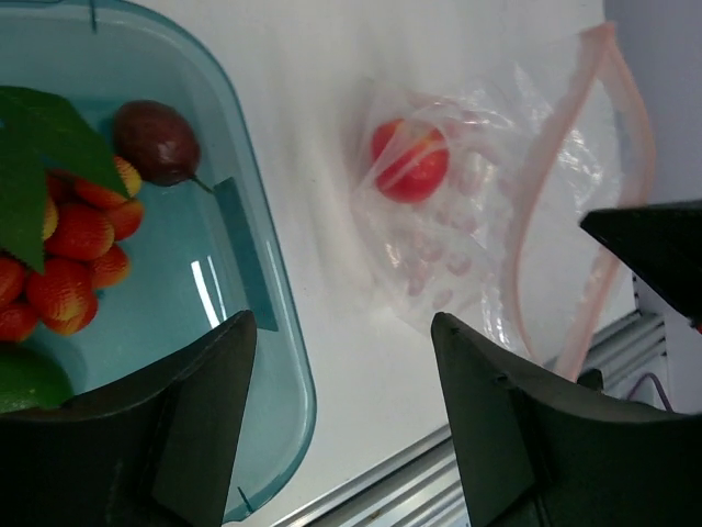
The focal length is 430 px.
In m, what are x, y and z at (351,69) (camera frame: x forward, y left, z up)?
(0.437, 0.001, 0.203)

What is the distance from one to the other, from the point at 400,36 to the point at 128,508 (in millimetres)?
500

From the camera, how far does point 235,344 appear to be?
12.0 centimetres

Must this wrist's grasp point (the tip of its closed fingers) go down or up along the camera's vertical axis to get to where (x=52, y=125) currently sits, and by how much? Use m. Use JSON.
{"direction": "up", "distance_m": 0.104}

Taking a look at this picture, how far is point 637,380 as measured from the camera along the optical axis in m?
0.74

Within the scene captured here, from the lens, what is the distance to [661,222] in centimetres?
24.4

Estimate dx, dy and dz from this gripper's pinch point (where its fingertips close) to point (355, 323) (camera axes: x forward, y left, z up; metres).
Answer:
(0.306, -0.005, -0.040)

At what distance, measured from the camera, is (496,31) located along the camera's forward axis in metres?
0.53

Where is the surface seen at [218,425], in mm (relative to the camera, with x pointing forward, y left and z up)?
(106, 33, -39)

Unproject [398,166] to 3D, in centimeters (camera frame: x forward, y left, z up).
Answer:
(40.0, -4.3, 9.5)

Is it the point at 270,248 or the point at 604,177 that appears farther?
the point at 604,177

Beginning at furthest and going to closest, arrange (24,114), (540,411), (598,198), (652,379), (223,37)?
(652,379)
(598,198)
(223,37)
(24,114)
(540,411)

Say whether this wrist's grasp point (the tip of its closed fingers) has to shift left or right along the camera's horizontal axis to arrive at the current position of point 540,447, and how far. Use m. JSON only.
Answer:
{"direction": "right", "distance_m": 0.032}

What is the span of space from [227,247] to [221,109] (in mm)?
122

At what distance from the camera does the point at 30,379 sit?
0.887 ft

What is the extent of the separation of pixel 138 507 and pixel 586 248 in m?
0.70

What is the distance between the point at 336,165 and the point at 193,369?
36.6cm

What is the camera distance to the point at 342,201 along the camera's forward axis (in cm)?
44.0

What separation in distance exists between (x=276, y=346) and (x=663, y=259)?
28.0 centimetres

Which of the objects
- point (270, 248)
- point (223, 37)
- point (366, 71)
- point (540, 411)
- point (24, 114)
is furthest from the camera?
point (366, 71)

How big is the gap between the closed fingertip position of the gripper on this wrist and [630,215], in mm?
205

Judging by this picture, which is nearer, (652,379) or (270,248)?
(270,248)

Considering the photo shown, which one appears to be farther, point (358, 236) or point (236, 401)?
point (358, 236)

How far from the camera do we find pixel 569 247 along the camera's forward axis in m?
0.63

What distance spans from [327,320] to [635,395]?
624mm

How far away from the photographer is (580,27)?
61.5 centimetres

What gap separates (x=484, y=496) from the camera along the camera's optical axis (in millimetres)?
96
